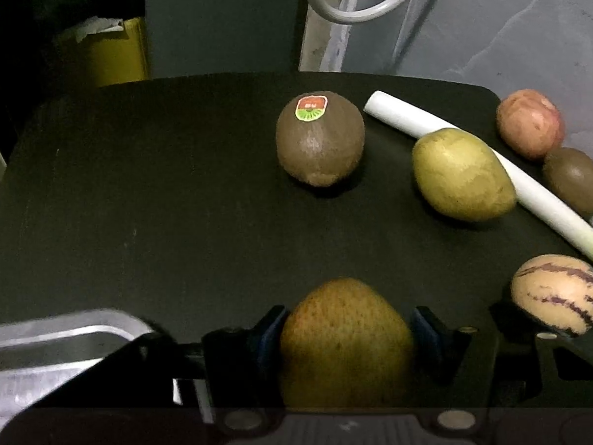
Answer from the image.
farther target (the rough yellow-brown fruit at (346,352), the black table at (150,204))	The black table.
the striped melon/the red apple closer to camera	The striped melon.
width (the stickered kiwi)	53 millimeters.
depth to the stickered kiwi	201 millimeters.
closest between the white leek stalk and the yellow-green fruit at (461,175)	The yellow-green fruit.
